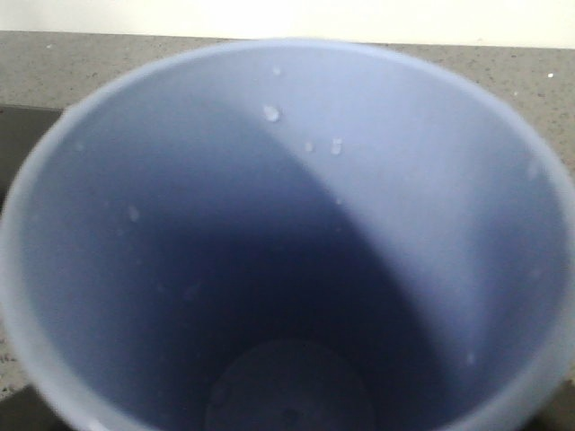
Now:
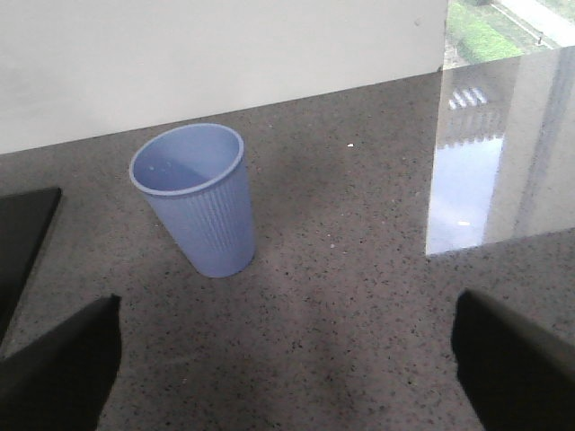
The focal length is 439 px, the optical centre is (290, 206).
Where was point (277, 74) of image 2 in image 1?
out of view
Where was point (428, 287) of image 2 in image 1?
out of view
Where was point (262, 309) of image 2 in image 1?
out of view
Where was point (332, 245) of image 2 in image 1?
out of view
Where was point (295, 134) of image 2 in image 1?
out of view
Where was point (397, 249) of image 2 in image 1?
out of view
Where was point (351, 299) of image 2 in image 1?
out of view
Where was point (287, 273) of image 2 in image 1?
out of view
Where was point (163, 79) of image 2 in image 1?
out of view
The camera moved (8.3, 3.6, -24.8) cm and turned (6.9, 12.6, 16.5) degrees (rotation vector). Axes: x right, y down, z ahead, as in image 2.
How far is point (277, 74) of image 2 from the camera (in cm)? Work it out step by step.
In image 1: out of view, so can't triangulate
Depth ≈ 53.2 cm
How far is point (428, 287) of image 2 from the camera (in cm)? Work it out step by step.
In image 1: out of view, so can't triangulate
Depth ≈ 33.0 cm
